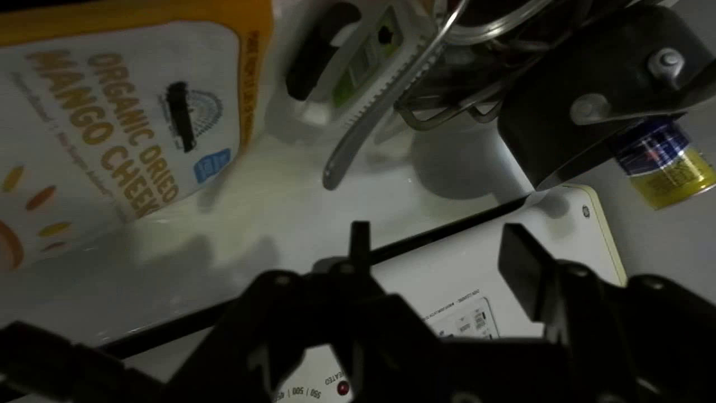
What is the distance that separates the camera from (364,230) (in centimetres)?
15.4

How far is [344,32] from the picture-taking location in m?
0.22

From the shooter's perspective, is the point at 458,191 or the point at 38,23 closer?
the point at 38,23

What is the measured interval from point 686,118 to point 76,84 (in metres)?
0.56

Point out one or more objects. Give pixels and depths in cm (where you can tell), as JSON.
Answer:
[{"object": "spoon handle", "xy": [374, 114]}, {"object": "dried-mango bag", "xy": [128, 123], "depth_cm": 15.9}, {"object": "oven control panel", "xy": [447, 283], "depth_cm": 35.5}, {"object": "scrub brush", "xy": [363, 62], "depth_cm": 25.3}, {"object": "yellow-and-blue can", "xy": [665, 163], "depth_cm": 35.2}, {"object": "saucepan", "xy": [582, 67], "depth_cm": 30.6}]

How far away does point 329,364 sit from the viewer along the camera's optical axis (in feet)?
0.92

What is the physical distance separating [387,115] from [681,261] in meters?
0.39

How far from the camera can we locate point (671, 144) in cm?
35.2

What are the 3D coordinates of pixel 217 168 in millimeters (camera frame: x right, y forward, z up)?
(-75, 213, 18)

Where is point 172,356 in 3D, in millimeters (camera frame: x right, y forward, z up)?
(-111, 242, -91)

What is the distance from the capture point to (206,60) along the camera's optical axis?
14.9 cm

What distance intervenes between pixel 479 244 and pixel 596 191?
23.6 centimetres

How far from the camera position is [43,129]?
136mm

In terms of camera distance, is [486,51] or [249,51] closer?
[249,51]

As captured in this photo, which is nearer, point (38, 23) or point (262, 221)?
point (38, 23)

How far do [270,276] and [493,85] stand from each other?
298 millimetres

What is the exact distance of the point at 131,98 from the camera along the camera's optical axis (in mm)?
150

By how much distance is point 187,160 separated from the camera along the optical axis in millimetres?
193
